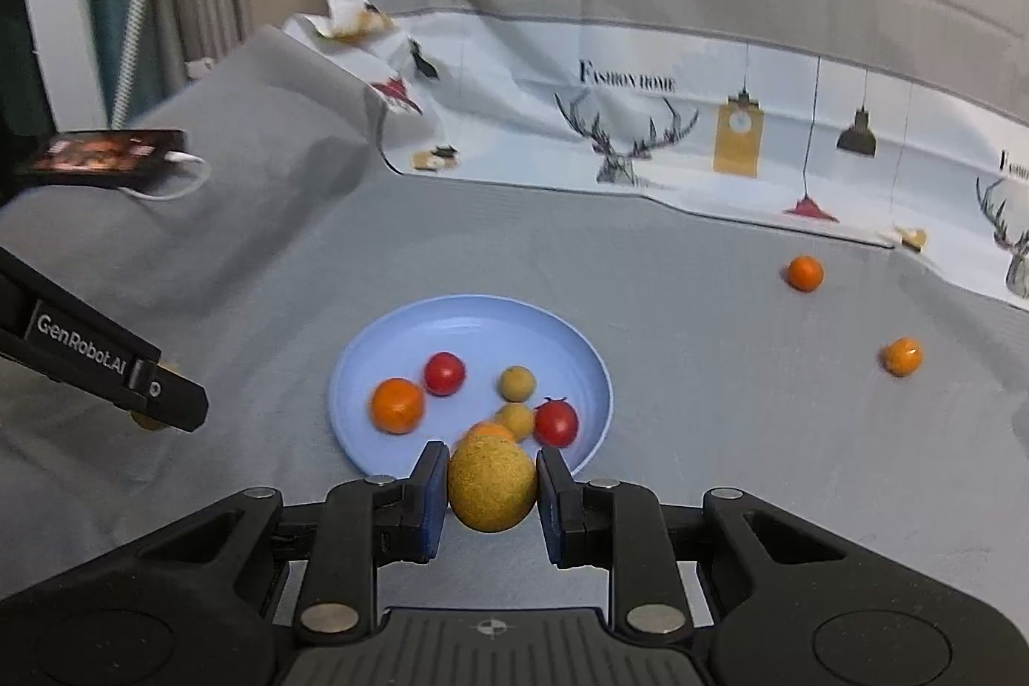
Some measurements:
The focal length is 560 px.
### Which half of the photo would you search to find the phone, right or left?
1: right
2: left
2

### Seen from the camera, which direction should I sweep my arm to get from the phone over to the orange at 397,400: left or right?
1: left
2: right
2

